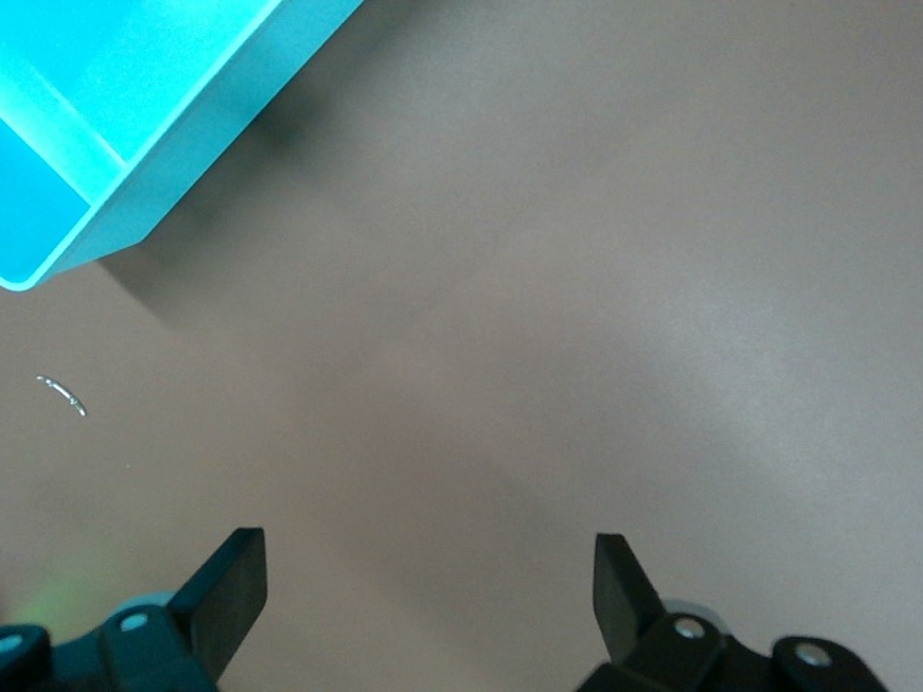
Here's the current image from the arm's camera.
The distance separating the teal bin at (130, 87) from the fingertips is 351 mm.
